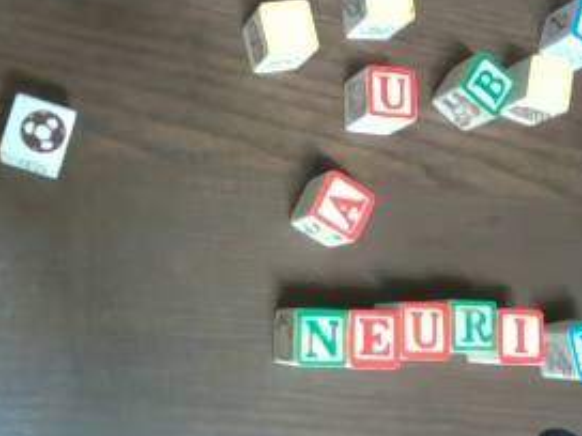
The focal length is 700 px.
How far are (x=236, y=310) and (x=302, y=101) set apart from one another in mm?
129

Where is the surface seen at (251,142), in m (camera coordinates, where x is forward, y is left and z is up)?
(0.396, 0.024, 0.043)

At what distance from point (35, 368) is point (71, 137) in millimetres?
121

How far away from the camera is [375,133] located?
422mm

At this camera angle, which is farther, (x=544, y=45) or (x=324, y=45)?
(x=544, y=45)

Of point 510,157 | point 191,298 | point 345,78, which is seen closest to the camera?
point 191,298

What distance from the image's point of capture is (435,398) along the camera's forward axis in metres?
0.416

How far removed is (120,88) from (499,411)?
29.0 cm

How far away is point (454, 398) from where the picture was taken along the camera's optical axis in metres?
0.421

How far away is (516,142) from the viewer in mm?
466

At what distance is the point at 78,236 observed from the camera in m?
0.350

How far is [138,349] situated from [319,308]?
0.317 ft

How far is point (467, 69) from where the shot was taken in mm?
426

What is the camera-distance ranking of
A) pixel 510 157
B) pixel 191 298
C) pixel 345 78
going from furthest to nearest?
pixel 510 157, pixel 345 78, pixel 191 298

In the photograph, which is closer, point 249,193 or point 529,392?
point 249,193

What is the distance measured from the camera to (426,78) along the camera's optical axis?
44.8 centimetres

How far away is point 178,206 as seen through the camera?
1.226 ft

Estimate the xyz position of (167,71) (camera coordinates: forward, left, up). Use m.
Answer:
(0.383, 0.069, 0.082)

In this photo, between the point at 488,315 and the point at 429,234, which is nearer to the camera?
the point at 488,315

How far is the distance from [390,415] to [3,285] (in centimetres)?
22.6

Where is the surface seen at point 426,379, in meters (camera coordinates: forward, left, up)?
(0.416, -0.077, -0.094)

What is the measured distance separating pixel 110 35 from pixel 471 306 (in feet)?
0.814

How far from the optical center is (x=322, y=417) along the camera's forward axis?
15.25 inches
